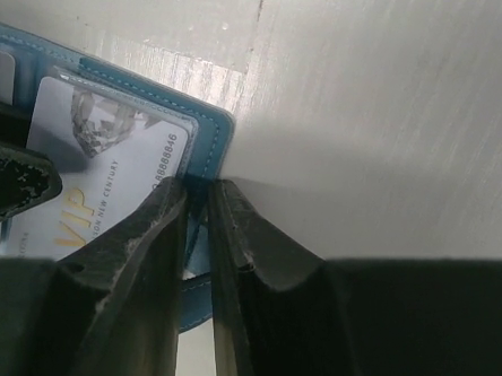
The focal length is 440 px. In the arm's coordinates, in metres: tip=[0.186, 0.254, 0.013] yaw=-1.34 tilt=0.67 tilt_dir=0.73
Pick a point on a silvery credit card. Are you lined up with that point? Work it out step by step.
Silvery credit card: pixel (112, 166)
Where the gripper would land if lowered vertically: (202, 191)
Error right in the picture ≈ -0.033 m
Error up in the picture ≈ 0.007 m
Picture right, in the arm's axes = (cos(yaw), sin(yaw)) = (cos(-1.34), sin(-1.34)) = (0.229, -0.973)
Picture up, in the arm's axes = (-sin(yaw), cos(yaw)) = (0.973, 0.229)
Move = error right · picture right + error up · picture up = -0.033 · (0.229, -0.973) + 0.007 · (0.973, 0.229) = (-0.001, 0.034) m
Target = tip + move = (0.186, 0.254) + (-0.001, 0.034) = (0.185, 0.288) m
Length of the move = √((-0.001)² + 0.034²) = 0.034 m
Lined up (within 0.02 m)? 0.034 ≥ 0.02, so no
